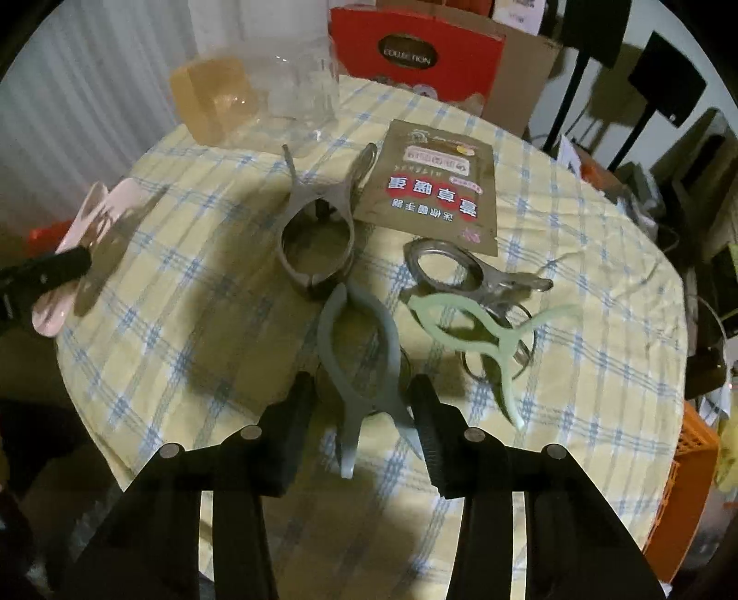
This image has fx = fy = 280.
Please give distance of the surface at (551, 381) from the surface at (315, 368). -> about 12.4 cm
Of the surface at (551, 381) and the surface at (495, 163), which one is farther from the camera? -> the surface at (495, 163)
distance from camera to the surface at (420, 253)? -> about 14.9 cm
